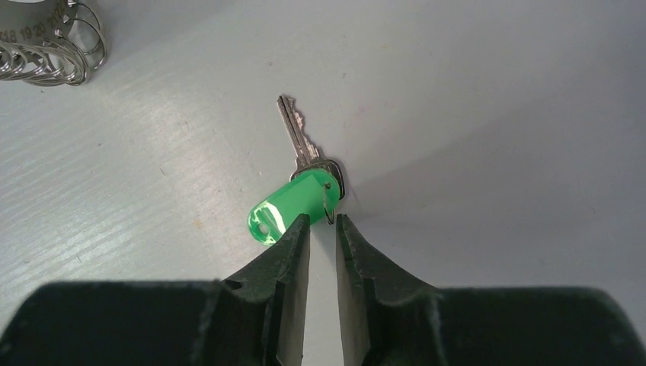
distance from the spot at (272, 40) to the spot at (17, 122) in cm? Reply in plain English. The 3D distance between the spot at (272, 40) and the spot at (17, 122) comes to 13.8 cm.
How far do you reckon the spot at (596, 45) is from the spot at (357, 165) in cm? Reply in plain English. The straight-line distance between the spot at (596, 45) and the spot at (357, 165) is 10.8 cm.
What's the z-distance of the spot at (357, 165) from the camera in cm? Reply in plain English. The spot at (357, 165) lies at roughly 15.0 cm from the camera.
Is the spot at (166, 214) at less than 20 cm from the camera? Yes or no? Yes.
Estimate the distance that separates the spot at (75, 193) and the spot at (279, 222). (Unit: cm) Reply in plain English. Straight-line distance, the spot at (75, 193) to the spot at (279, 222): 11.0 cm.
